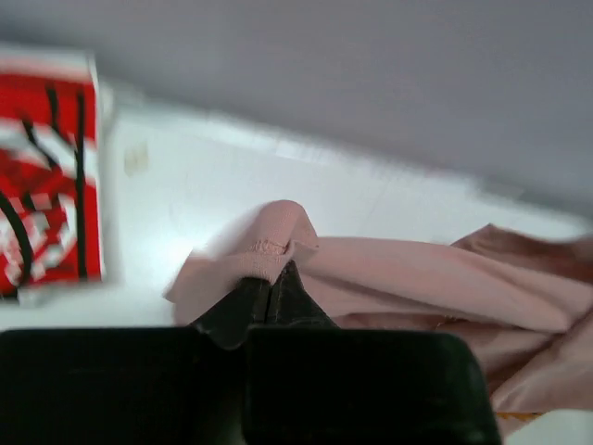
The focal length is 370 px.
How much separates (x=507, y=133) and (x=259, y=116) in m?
0.274

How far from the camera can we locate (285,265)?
0.437 ft

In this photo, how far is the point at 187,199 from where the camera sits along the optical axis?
1.409 ft

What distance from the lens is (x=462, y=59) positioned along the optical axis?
302mm

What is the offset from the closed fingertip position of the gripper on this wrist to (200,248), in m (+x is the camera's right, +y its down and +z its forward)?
(-0.097, 0.009, 0.269)

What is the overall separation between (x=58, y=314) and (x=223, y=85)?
0.950 feet

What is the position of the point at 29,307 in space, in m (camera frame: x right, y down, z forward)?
(-0.260, 0.081, 0.360)

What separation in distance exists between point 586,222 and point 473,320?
42.4cm

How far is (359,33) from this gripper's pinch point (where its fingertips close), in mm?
234

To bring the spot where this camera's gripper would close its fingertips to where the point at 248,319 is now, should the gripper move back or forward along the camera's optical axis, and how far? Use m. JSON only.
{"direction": "back", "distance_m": 0.065}

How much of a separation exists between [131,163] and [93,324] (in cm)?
18.3

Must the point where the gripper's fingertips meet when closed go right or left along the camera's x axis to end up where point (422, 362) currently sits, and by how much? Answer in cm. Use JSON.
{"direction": "right", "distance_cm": 1.7}

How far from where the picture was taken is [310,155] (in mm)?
484

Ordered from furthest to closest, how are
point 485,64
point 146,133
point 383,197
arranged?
point 383,197 → point 146,133 → point 485,64

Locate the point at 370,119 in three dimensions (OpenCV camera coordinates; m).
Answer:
(0.089, -0.119, 0.402)

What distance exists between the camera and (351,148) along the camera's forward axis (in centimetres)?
47.0

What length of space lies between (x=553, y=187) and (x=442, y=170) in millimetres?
155

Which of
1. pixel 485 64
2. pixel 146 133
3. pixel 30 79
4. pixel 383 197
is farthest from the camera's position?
pixel 383 197

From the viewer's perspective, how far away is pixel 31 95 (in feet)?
1.118

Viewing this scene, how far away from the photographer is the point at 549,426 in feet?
1.557

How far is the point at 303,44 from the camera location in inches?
12.32

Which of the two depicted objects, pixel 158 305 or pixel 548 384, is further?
pixel 158 305

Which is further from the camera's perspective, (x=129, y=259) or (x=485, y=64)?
(x=129, y=259)

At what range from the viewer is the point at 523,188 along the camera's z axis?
1.659 ft

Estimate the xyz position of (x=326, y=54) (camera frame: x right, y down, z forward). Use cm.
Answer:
(3.3, -15.2, 32.0)

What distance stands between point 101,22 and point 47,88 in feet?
0.285

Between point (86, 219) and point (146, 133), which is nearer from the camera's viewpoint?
point (86, 219)
